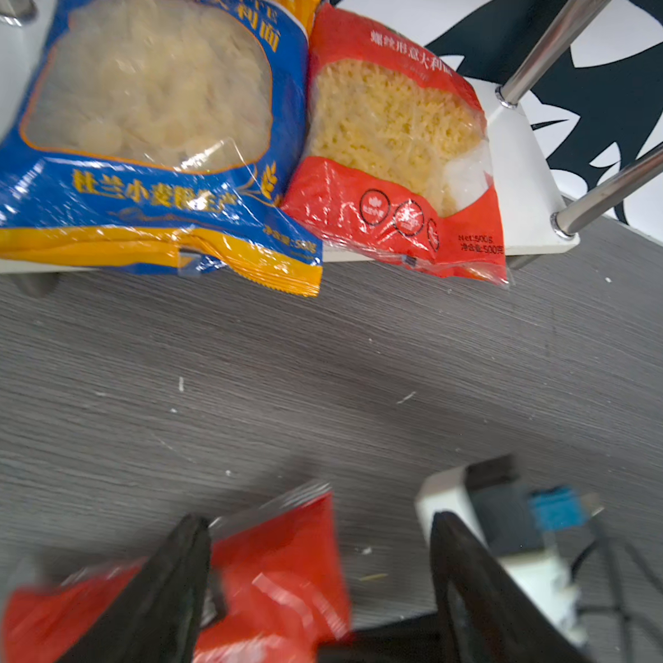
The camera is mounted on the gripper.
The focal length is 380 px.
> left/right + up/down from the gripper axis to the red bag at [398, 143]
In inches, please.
right 2.4 inches and up 2.9 inches
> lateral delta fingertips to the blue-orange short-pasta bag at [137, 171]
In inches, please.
left 3.4 inches
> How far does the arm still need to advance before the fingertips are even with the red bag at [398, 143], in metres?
roughly 0.229 metres
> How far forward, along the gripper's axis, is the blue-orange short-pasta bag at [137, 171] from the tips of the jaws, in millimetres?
roughly 132 millimetres
